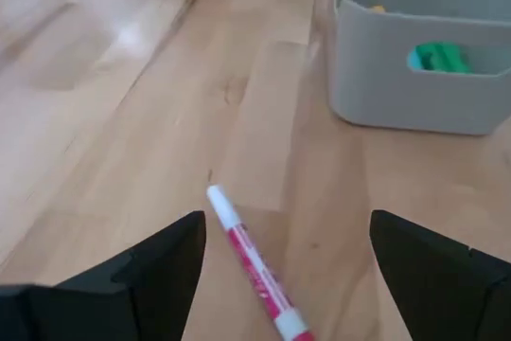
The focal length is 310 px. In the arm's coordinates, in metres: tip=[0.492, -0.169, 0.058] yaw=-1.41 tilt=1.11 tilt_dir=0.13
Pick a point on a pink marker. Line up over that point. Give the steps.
Pink marker: pixel (283, 313)
Where the gripper would land: (280, 283)
Gap right in the picture ≈ 0.001 m
Gap up in the picture ≈ -0.013 m
Picture right, in the arm's axes = (cos(yaw), sin(yaw)) = (cos(-1.41), sin(-1.41)) = (0.160, -0.987)
Picture up, in the arm's axes = (-sin(yaw), cos(yaw)) = (0.987, 0.160)
Move = gap right × picture right + gap up × picture up = 0.001 × (0.160, -0.987) + (-0.013) × (0.987, 0.160) = (-0.013, -0.003) m
New position = tip + move = (0.492, -0.169) + (-0.013, -0.003) = (0.479, -0.172) m
Distance to move = √((-0.013)² + (-0.003)²) = 0.013 m
Lined up before moving (within 0.02 m)? 0.013 < 0.02, so yes
